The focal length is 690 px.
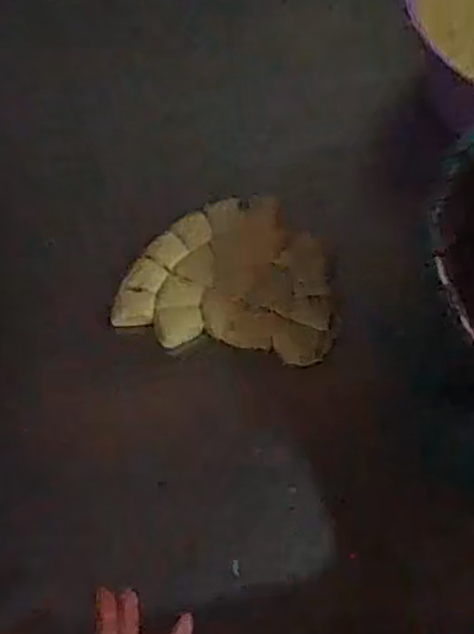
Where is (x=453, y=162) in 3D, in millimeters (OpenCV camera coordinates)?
(179, -126, 571)

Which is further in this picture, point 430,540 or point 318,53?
point 318,53

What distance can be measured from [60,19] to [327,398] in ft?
2.870

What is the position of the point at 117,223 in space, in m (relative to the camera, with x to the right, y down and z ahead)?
(-0.237, -0.185, 1.413)

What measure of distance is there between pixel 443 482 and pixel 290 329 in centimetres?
18.7

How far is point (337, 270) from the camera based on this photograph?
2.090 ft

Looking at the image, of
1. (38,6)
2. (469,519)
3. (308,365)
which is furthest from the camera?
(38,6)

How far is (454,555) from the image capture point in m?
0.550

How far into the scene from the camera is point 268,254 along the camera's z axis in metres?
0.640

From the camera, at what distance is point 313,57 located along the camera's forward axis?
1.238 m

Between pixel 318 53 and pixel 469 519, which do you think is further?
pixel 318 53

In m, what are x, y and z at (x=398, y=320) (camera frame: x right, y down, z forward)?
(0.145, 0.003, 0.613)

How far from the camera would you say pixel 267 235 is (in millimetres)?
647

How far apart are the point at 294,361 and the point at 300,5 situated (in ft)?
2.661

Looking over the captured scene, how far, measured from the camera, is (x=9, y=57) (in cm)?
121.1

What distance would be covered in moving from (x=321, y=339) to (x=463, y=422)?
141 mm

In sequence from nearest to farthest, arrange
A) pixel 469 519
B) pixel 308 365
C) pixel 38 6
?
pixel 469 519, pixel 308 365, pixel 38 6

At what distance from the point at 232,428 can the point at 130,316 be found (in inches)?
5.35

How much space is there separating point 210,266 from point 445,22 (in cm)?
32.0

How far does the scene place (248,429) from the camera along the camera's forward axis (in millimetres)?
604

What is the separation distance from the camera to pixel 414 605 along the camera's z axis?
0.545 metres

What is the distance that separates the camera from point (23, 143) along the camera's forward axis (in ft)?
4.289
